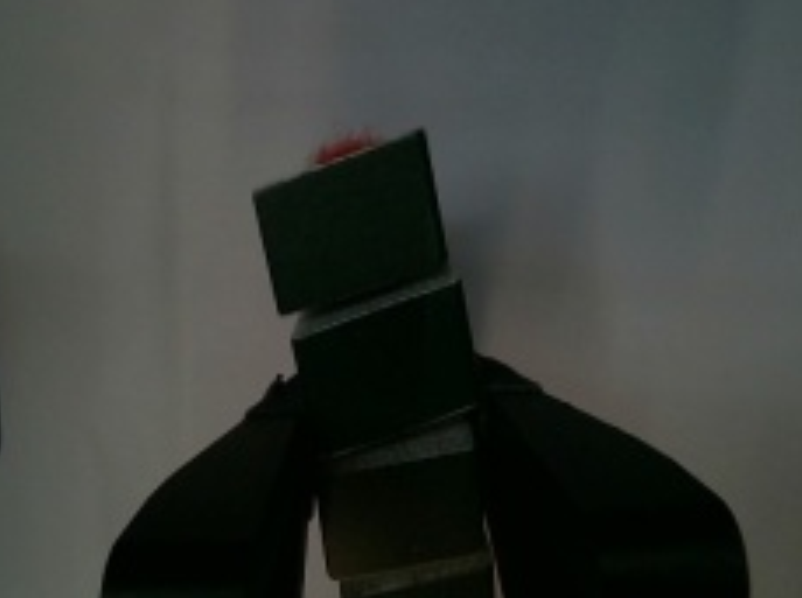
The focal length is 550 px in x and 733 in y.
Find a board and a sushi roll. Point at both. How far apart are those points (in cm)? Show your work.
Board: at (120, 85), depth ≈ 19.4 cm
Sushi roll: at (362, 243), depth ≈ 9.9 cm
Difference in the image plane ≈ 10.1 cm
Depth difference = 19.4 − 9.9 = 9.5 cm
Distance = √(difference in the image plane² + depth difference²) = √(10.1² + 9.5²) = 13.9 cm
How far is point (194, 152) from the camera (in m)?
0.190
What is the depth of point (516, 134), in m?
0.163
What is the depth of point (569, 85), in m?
0.158
